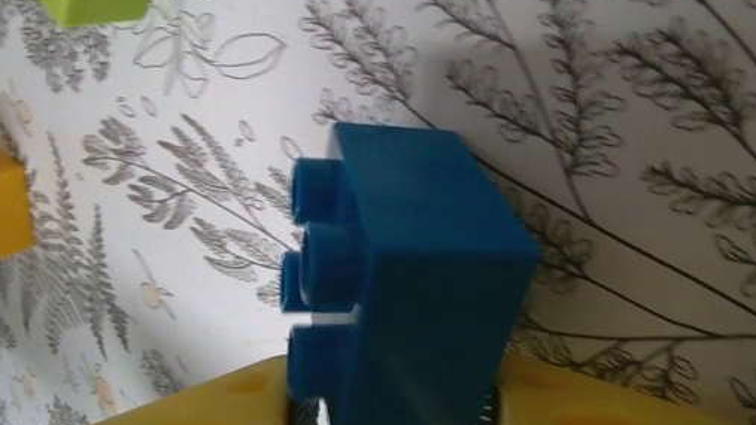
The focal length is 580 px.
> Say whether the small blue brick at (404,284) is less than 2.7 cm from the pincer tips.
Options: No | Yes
No
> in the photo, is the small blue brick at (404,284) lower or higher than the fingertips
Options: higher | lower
higher
